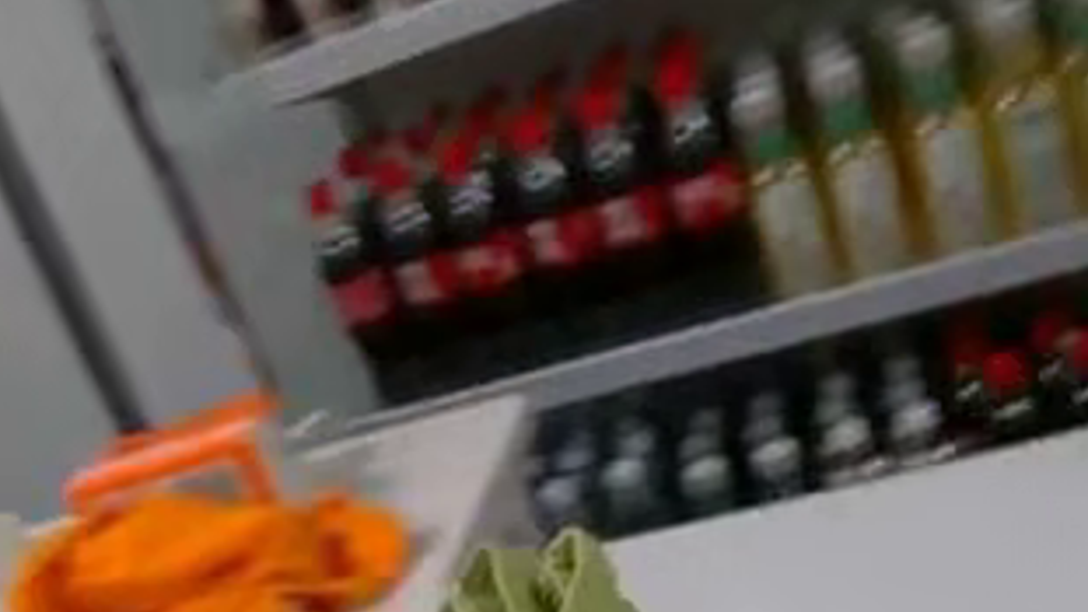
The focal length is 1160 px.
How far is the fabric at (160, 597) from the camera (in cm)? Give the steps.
True size ≈ 22.7 cm
Edges: (12, 608), (392, 582)
Apparent size = √((392 - 12)² + (608 - 582)²) = 381 px
Distance = focal length × true size / apparent size = 1160 × 22.7 / 381 = 69.1 cm
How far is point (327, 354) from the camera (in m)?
1.205
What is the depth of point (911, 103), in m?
1.008
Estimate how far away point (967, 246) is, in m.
1.029
